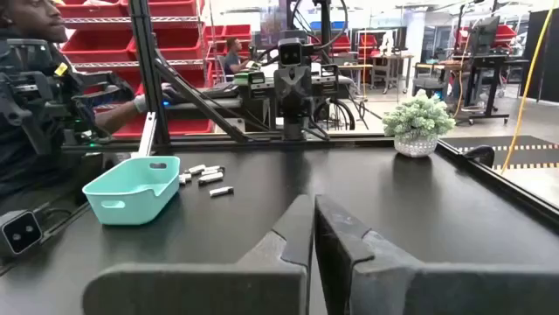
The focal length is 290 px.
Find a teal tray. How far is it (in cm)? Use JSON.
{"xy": [128, 193], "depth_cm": 39.7}
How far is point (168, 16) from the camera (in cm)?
276.7
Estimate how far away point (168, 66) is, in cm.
77.3
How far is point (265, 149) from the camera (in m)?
0.773
